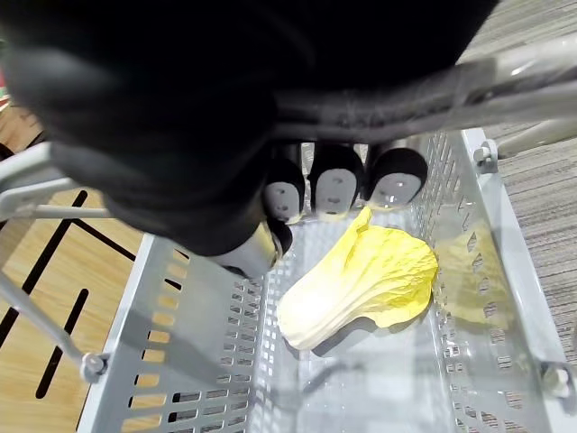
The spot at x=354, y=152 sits 8.1 centimetres from the camera.
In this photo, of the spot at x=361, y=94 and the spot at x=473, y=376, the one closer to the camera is the spot at x=361, y=94.
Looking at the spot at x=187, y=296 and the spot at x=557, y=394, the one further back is the spot at x=187, y=296.
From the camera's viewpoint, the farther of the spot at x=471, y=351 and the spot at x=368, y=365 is the spot at x=368, y=365.
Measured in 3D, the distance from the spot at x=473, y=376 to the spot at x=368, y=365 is 12.9 centimetres.
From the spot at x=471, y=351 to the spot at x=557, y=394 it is 9.3 centimetres.
